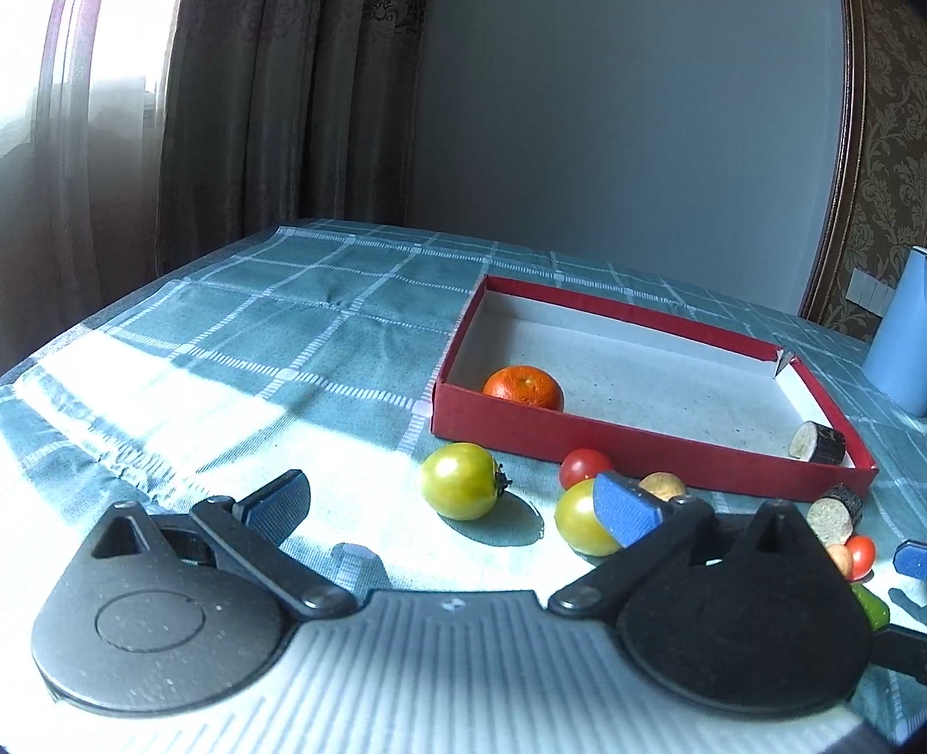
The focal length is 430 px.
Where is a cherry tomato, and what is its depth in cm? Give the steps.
Position in the image: (584, 466)
Endpoints: (558, 475), (605, 454)
Apparent size = √((605 − 558)² + (475 − 454)²) = 51 px
Real size ≈ 2.5 cm
Distance = focal length × real size ÷ apparent size = 430 × 2.5 ÷ 51 = 21.1 cm
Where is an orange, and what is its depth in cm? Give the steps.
Position in the image: (525, 387)
Endpoints: (489, 375), (563, 395)
Apparent size = √((563 − 489)² + (395 − 375)²) = 77 px
Real size ≈ 4.1 cm
Distance = focal length × real size ÷ apparent size = 430 × 4.1 ÷ 77 = 22.9 cm
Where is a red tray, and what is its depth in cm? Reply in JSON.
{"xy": [638, 447], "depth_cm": 20.2}
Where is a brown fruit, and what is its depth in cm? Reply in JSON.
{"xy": [664, 485], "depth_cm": 17.9}
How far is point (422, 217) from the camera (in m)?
1.32
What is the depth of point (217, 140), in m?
0.67
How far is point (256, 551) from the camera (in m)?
0.07
